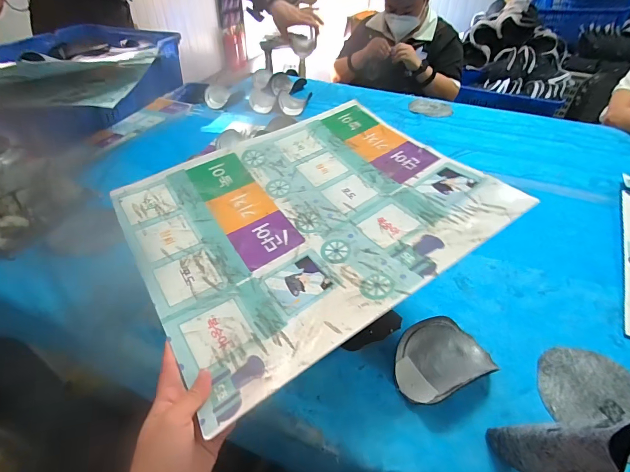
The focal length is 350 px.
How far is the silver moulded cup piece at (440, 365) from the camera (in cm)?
48.1
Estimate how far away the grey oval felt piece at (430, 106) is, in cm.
119.9
